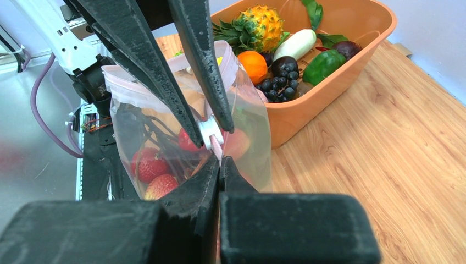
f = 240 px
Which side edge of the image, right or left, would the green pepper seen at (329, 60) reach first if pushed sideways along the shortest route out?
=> right
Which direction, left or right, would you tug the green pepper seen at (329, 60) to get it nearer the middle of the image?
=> left
